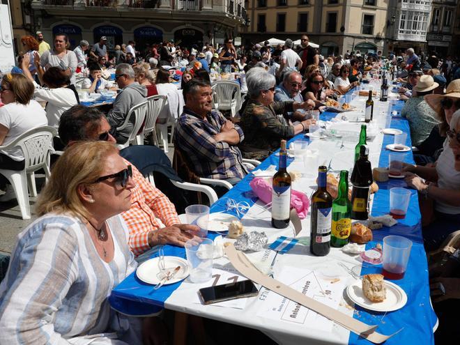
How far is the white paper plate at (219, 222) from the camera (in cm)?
202.7
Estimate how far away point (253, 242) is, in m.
1.771
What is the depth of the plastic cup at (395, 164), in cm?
284.2
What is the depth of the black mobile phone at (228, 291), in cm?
145.2
